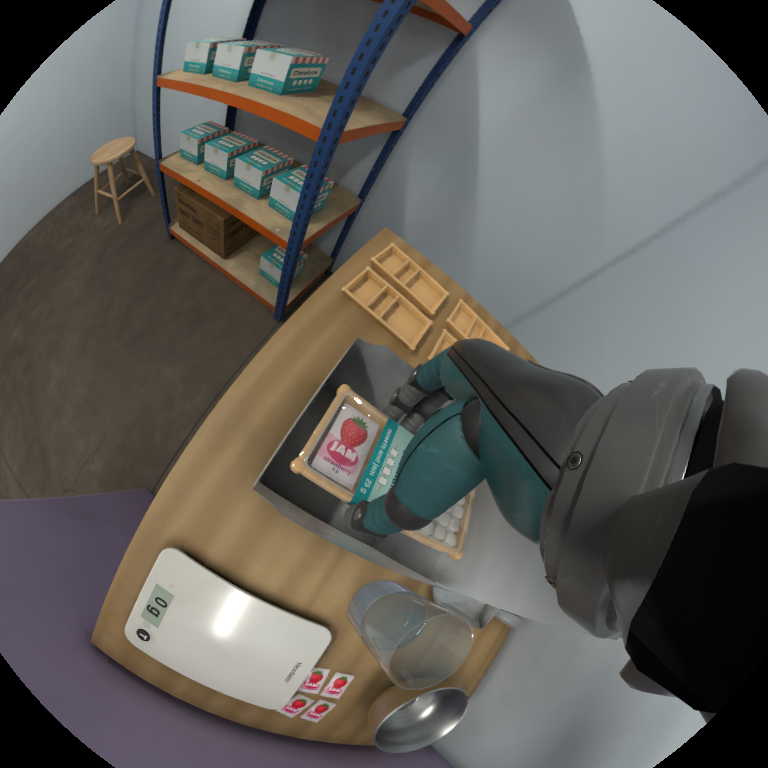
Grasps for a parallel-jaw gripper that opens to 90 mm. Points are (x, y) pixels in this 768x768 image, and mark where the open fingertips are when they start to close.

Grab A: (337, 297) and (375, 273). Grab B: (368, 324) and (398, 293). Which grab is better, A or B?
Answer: B

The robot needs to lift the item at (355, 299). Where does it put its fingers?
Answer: [[360, 290], [402, 315]]

